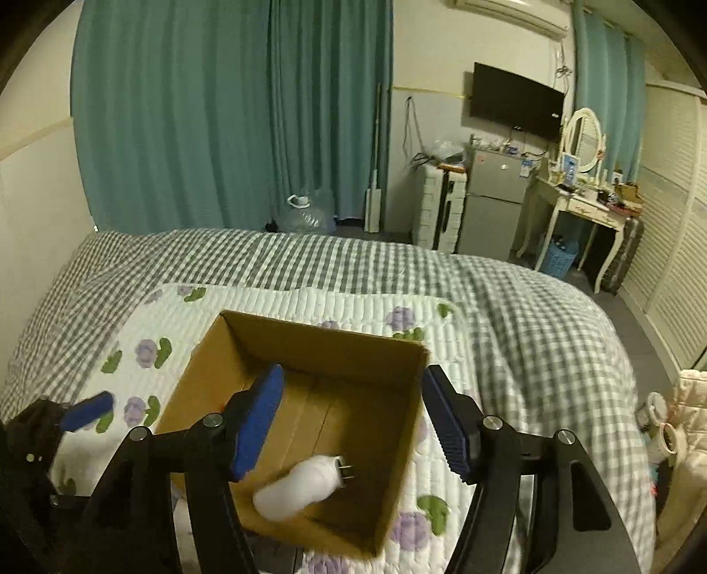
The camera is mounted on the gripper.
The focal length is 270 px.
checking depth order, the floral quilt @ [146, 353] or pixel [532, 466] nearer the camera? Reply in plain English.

The closer one is pixel [532, 466].

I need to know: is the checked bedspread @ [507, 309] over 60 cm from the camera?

Nope

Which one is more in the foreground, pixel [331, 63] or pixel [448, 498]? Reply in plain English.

That's pixel [448, 498].

